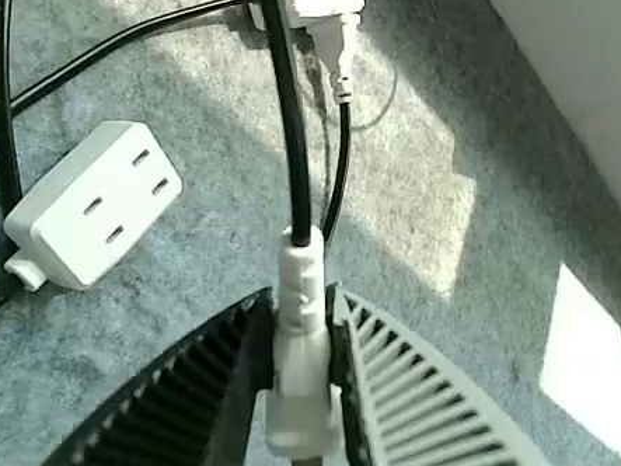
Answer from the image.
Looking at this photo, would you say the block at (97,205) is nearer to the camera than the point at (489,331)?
yep

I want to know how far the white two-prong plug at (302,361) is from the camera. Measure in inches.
The depth is 5 in.

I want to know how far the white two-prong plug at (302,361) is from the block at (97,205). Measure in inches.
Straight line: 4 in.

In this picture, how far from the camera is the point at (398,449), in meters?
0.09 m from the camera.

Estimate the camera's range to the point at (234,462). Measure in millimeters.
That's 100 mm.

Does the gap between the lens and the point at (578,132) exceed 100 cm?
nope

